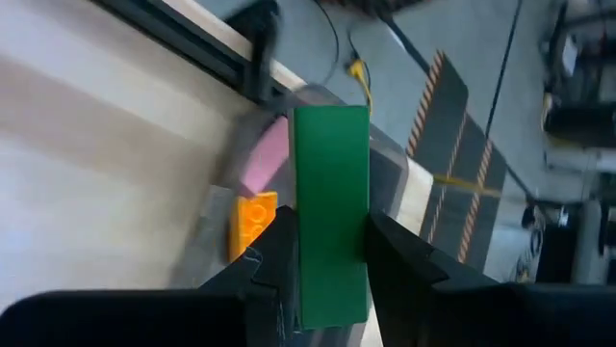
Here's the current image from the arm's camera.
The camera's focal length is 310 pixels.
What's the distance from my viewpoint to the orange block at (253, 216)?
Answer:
Its depth is about 24.4 cm.
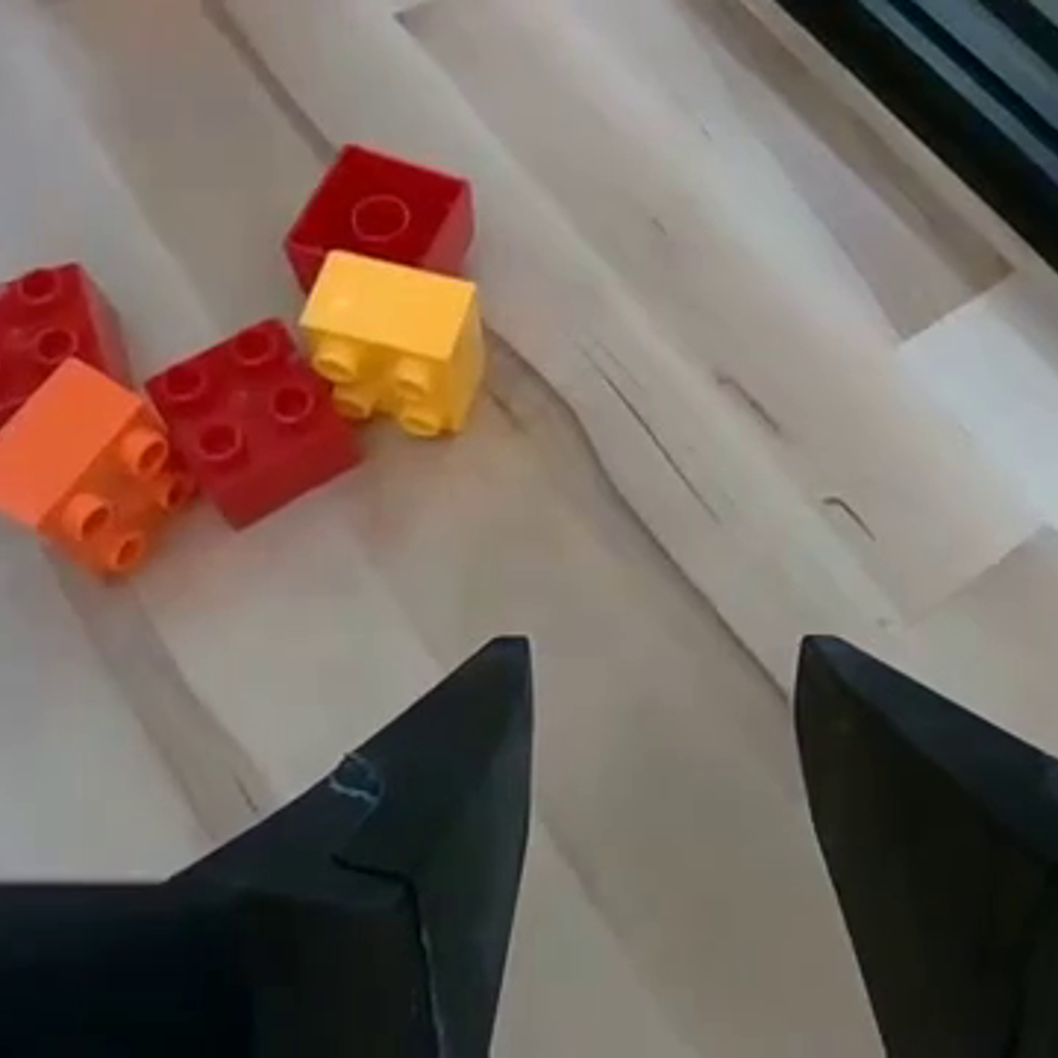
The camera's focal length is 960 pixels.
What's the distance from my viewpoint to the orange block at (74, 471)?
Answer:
Its depth is about 17.7 cm.
